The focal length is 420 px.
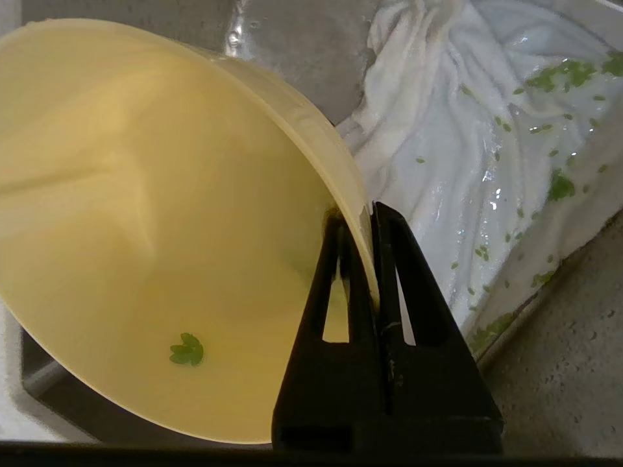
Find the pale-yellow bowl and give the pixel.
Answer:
(124,234)

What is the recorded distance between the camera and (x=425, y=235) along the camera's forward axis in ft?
1.326

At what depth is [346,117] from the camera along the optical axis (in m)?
0.396

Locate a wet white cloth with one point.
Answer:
(493, 143)

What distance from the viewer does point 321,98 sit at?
1.336 feet

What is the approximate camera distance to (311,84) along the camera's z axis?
408 millimetres
